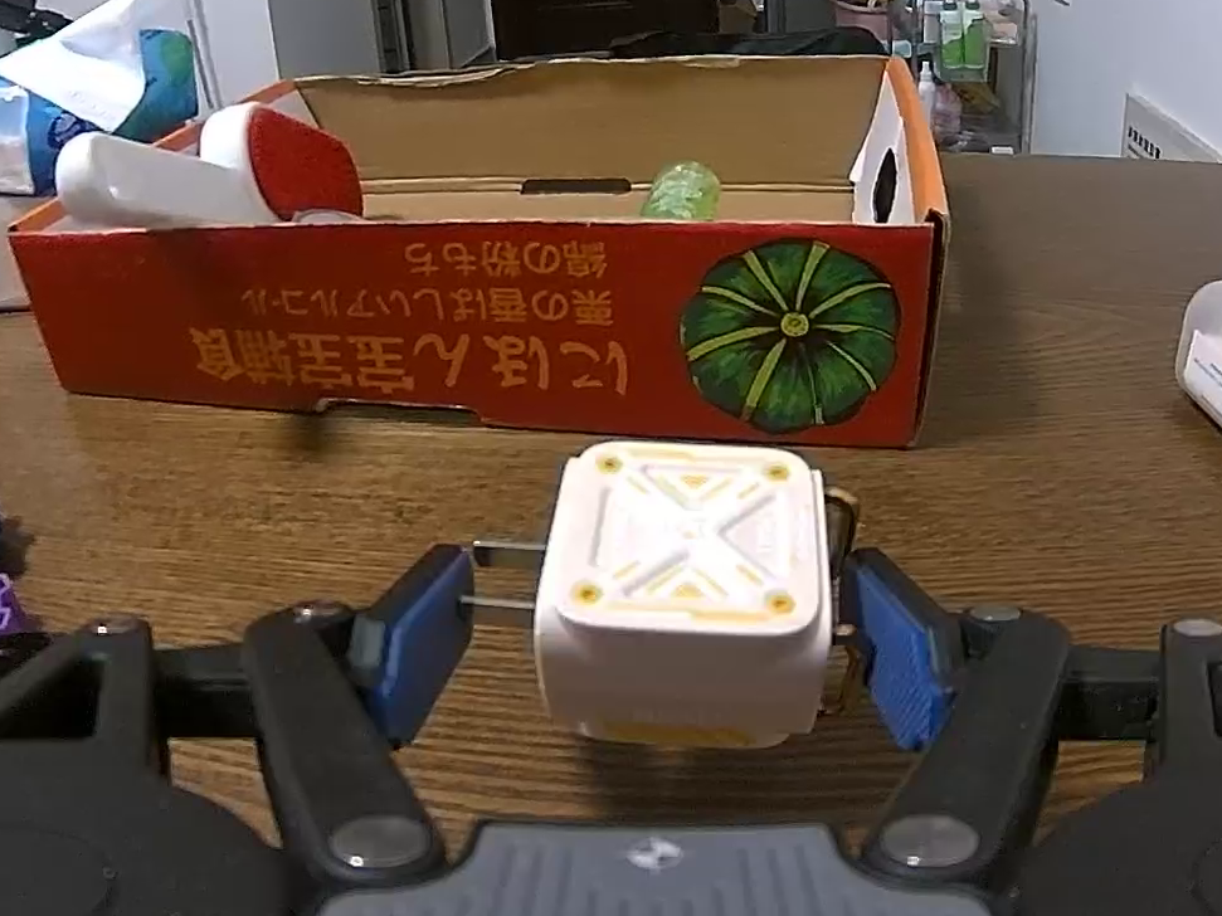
Operator: Depth estimate for the red box, please. A rough figure will do. Write numbers in words.
Robot: eleven inches
Operator: I'd like the distance from the camera to the white charger. A rough figure will do. Write numbers in words.
Robot: five inches
Operator: how far apart the white charger located at (x=689, y=589) and the red box located at (x=481, y=336)
A rough figure will do. Write numbers in words.
Robot: seven inches
